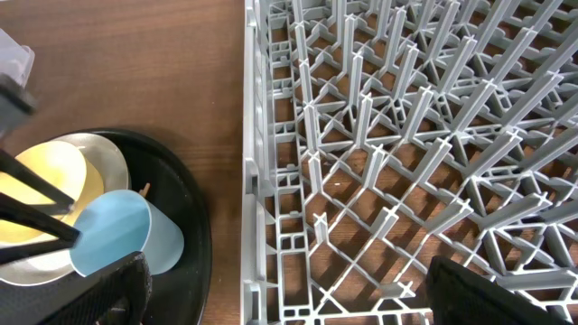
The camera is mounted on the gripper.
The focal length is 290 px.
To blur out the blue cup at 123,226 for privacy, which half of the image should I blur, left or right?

left

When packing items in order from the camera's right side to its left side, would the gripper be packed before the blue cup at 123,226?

yes

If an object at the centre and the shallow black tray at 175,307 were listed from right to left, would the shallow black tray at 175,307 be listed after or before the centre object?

after

